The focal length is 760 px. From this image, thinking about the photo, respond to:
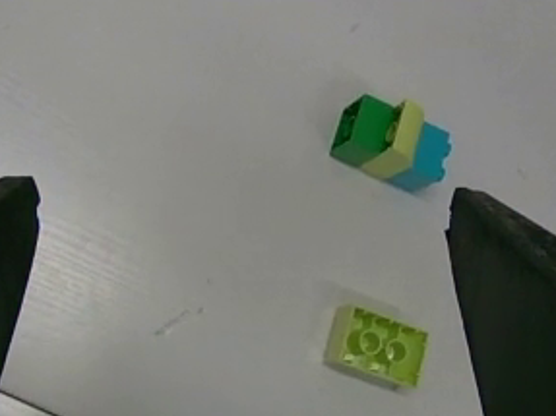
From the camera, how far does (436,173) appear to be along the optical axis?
1.422ft

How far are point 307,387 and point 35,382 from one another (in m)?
0.14

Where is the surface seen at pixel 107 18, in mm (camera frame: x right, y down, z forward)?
(-96, -107, 417)

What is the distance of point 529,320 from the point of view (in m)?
0.11

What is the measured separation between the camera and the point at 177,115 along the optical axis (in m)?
0.42

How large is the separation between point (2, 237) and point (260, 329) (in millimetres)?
291

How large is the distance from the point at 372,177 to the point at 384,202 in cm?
1.6

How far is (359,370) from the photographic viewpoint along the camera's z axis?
429mm

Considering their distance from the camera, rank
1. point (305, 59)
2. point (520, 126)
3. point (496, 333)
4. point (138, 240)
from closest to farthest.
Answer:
point (496, 333), point (138, 240), point (305, 59), point (520, 126)

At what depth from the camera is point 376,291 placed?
0.44 m

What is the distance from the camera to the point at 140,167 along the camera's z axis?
410 millimetres

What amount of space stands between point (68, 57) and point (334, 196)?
16.8cm

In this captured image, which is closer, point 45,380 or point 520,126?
point 45,380

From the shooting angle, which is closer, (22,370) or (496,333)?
(496,333)

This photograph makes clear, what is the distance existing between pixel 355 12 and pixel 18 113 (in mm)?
213

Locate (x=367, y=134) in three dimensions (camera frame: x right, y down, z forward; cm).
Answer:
(4.9, -4.1, 42.2)

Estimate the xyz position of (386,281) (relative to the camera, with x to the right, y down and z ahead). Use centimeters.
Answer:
(6.2, 4.1, 44.5)

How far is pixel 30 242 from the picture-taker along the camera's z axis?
0.496 feet

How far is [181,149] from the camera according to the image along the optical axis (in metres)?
0.42

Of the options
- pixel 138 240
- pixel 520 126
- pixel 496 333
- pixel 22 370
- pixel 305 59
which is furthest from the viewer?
pixel 520 126

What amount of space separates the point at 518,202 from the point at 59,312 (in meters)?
0.28

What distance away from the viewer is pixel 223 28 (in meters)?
0.44

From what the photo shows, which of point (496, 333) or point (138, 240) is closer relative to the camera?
point (496, 333)
